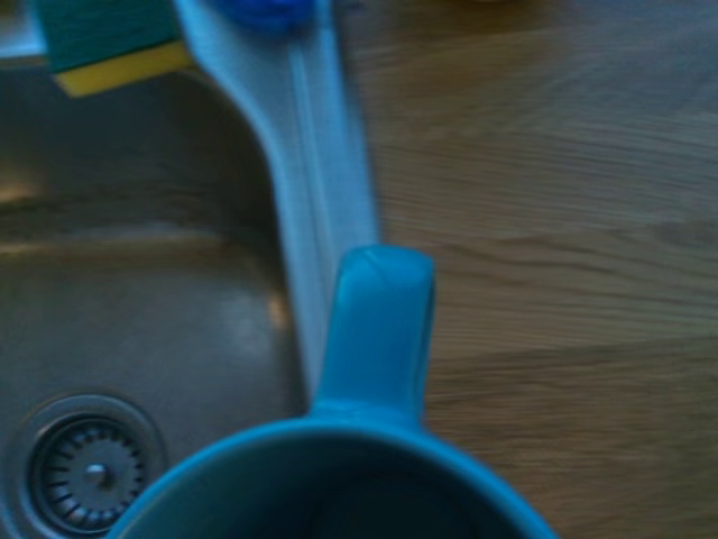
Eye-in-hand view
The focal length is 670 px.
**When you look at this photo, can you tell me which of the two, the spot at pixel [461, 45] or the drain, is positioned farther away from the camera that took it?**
spot at pixel [461, 45]

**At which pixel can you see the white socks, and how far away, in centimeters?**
white socks not visible

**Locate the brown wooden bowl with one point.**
not in this picture

